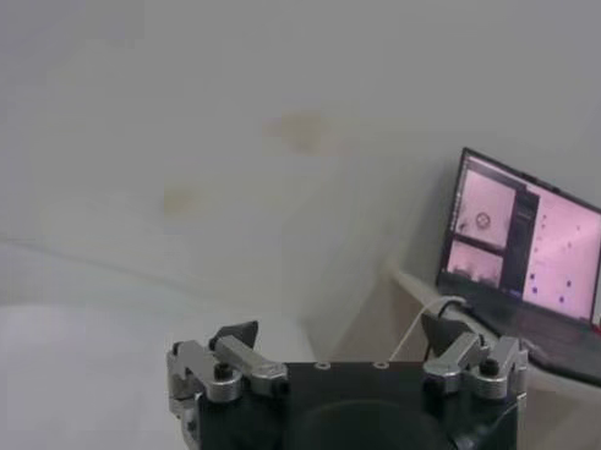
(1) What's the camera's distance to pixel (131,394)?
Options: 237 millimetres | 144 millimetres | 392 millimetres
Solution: 392 millimetres
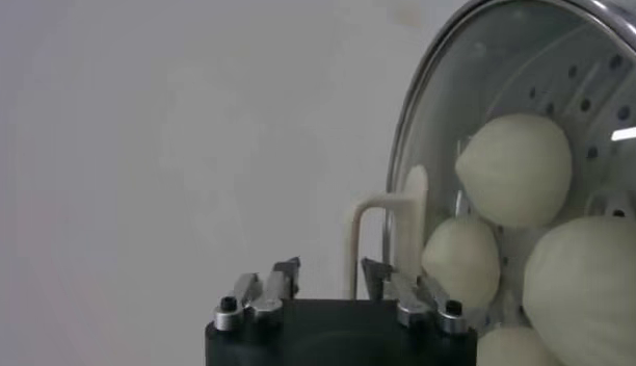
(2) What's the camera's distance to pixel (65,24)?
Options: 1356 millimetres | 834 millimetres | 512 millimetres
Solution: 512 millimetres
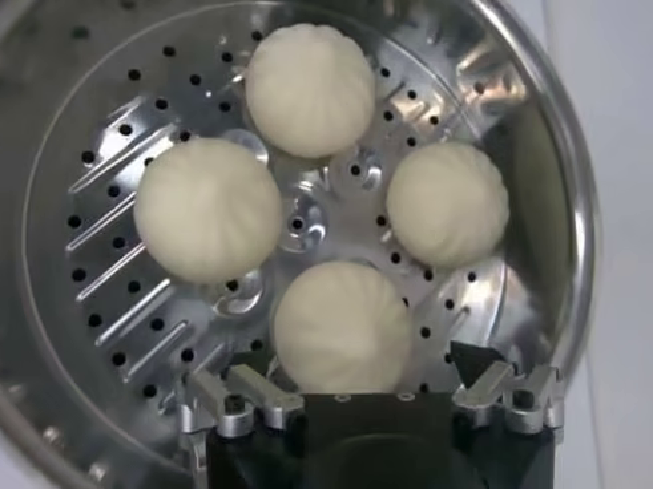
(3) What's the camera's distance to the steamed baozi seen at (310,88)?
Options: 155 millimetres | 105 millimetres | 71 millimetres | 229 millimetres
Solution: 229 millimetres
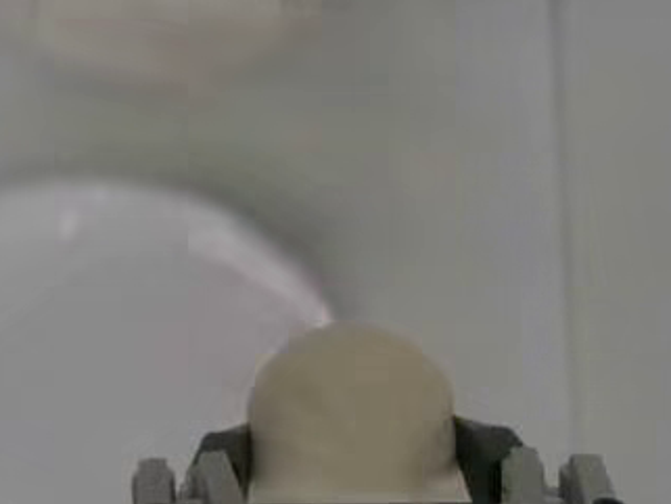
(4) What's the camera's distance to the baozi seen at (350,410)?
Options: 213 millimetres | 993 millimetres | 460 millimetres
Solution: 213 millimetres
